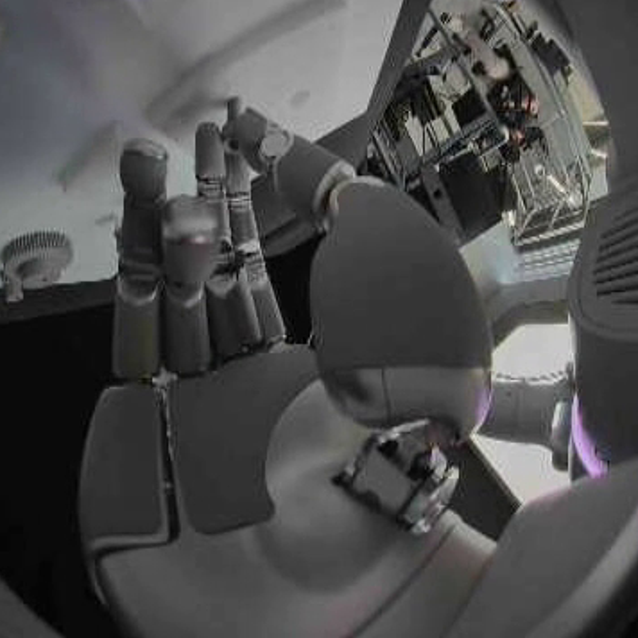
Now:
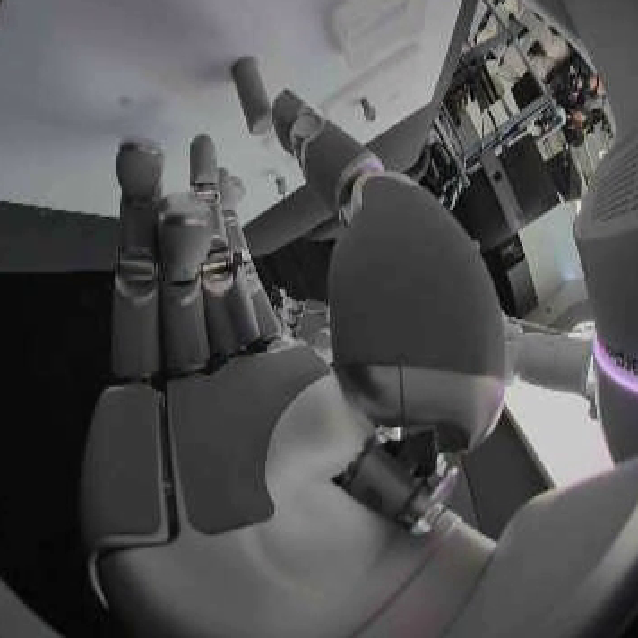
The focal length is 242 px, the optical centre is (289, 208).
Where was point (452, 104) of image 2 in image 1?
[393, 119]
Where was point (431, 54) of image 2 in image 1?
[366, 26]
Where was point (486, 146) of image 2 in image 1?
[427, 162]
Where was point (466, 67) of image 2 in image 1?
[409, 80]
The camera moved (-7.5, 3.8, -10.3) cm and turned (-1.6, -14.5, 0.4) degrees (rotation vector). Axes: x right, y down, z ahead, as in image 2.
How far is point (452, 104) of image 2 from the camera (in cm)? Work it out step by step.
Match in image 1: (393, 119)
Lens distortion: too large to triangulate
Estimated depth ≈ 110.1 cm
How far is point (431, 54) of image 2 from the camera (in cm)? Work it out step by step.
Match in image 1: (366, 26)
Lens distortion: too large to triangulate
Estimated depth ≈ 21.5 cm
